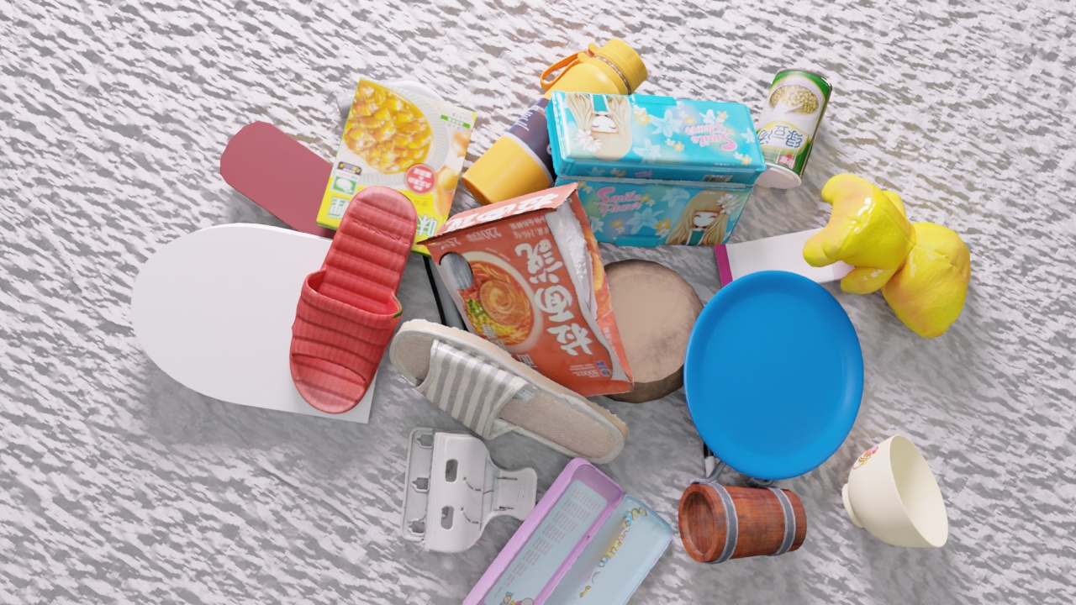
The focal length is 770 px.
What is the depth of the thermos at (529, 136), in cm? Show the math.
Opposite edges: (624, 42), (480, 203)
True span parallel to the image plane ≈ 24.0 cm
Span in pixels = sqrt((624 - 480)^2 + (203 - 42)^2) = 216 px
Depth = focal length * true span / span in pixels = 770 * 24.0 / 216 = 85.6 cm
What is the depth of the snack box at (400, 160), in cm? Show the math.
Opposite edges: (454, 105), (413, 251)
True span parallel to the image plane ≈ 16.4 cm
Span in pixels = sqrt((454 - 413)^2 + (251 - 105)^2) = 152 px
Depth = focal length * true span / span in pixels = 770 * 16.4 / 152 = 83.1 cm
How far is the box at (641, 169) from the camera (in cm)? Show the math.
Opposite edges: (554, 166), (765, 166)
True span parallel to the image plane ≈ 22.3 cm
Span in pixels = 765 - 554 = 211 px
Depth = focal length * true span / span in pixels = 770 * 22.3 / 211 = 81.4 cm
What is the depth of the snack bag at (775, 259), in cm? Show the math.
Opposite edges: (724, 285), (850, 265)
True span parallel to the image plane ≈ 14.6 cm
Span in pixels = sqrt((850 - 724)^2 + (285 - 265)^2) = 128 px
Depth = focal length * true span / span in pixels = 770 * 14.6 / 128 = 87.8 cm
